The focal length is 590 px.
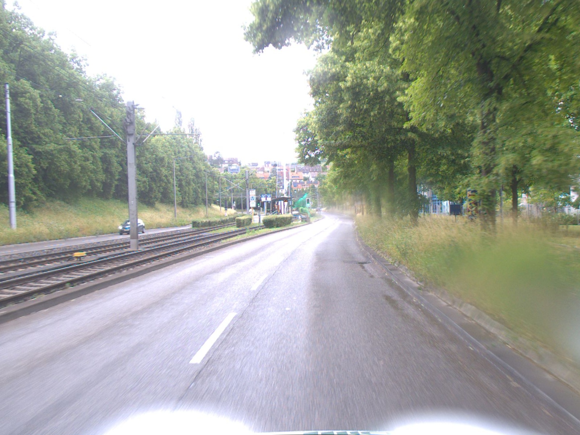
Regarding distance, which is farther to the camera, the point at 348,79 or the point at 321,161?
the point at 321,161

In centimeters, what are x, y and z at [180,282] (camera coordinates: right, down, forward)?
(-252, 142, 1366)

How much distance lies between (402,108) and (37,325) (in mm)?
14307

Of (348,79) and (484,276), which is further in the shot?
(348,79)

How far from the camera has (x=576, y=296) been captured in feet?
18.7

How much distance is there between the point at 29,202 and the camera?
50.3 metres

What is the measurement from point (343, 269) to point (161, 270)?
16.7ft

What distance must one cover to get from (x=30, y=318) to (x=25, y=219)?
40291 millimetres

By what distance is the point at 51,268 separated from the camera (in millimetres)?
18590

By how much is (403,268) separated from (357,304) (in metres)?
5.60

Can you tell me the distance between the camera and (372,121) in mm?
20952

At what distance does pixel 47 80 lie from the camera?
6098cm

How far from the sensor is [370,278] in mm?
14623

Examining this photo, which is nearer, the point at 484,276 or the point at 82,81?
the point at 484,276

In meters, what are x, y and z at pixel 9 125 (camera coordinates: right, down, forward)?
(-19.92, -6.26, 42.60)

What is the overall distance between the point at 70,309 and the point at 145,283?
12.3ft

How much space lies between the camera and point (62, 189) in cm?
6153

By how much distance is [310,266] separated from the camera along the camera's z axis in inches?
695

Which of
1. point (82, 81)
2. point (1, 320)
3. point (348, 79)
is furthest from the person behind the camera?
point (82, 81)

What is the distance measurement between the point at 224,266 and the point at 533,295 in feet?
38.4

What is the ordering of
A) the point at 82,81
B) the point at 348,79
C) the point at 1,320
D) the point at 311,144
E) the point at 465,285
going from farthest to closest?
1. the point at 82,81
2. the point at 311,144
3. the point at 348,79
4. the point at 465,285
5. the point at 1,320

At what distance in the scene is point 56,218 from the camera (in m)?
53.2

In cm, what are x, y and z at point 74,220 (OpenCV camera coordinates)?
(-1990, 26, 5528)
